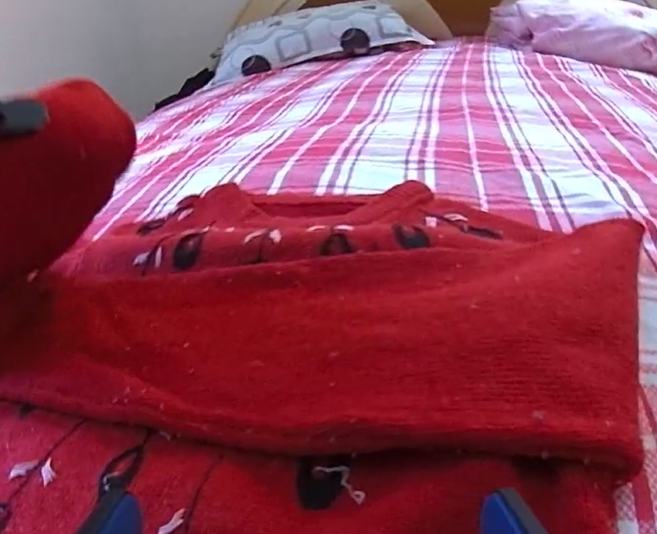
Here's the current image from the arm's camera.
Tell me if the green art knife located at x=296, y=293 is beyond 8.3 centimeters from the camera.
I can't answer that: there isn't a green art knife in the photo.

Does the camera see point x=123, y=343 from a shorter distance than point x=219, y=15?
yes

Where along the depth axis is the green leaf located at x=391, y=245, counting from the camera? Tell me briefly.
I can't answer that: there isn't a green leaf in the photo.

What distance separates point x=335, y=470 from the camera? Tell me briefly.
The estimated depth of point x=335, y=470 from the camera is 14.7 centimeters.

